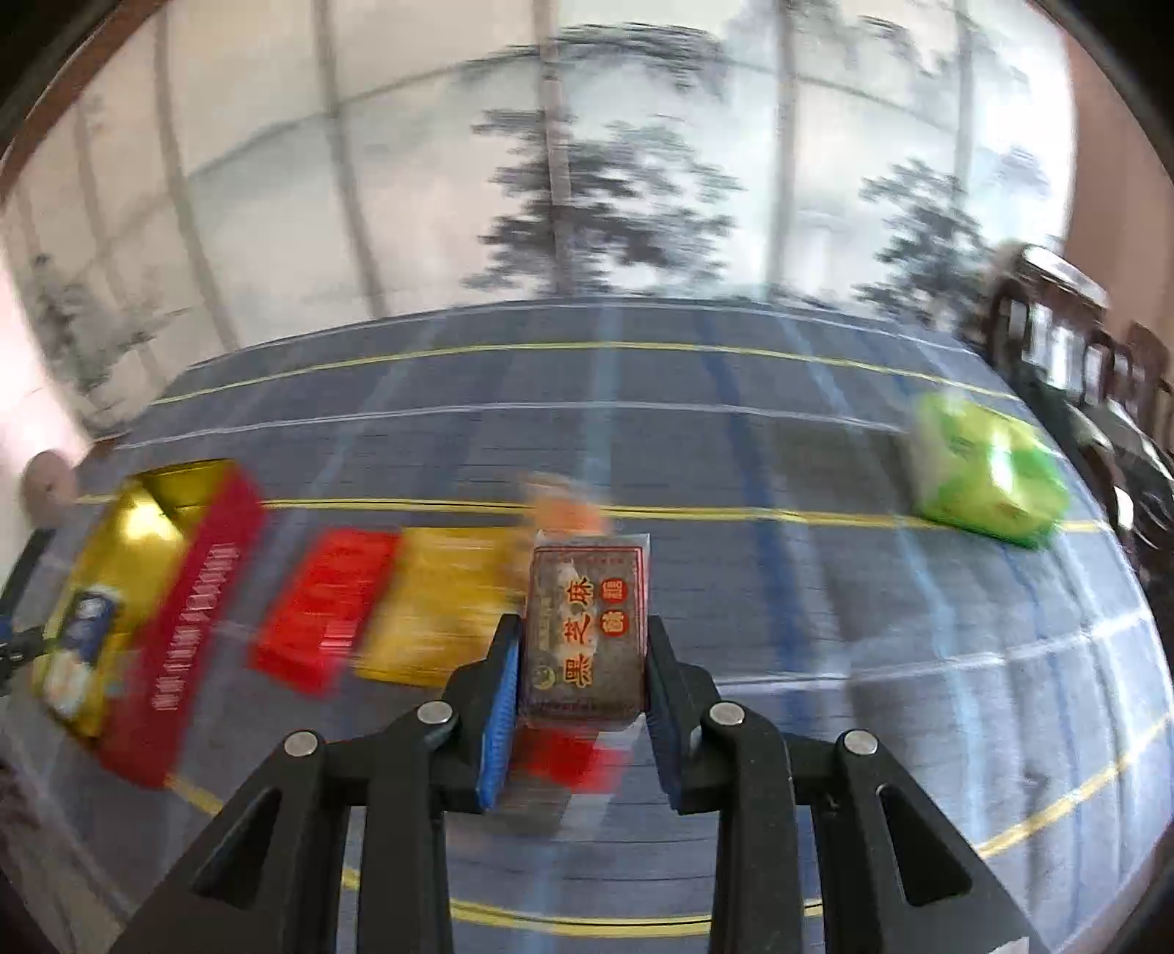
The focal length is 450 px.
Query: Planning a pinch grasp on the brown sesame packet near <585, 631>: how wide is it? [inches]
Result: The brown sesame packet near <585, 631>: about 1.2 in.
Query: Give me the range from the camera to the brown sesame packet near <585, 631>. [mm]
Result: Its depth is about 105 mm.
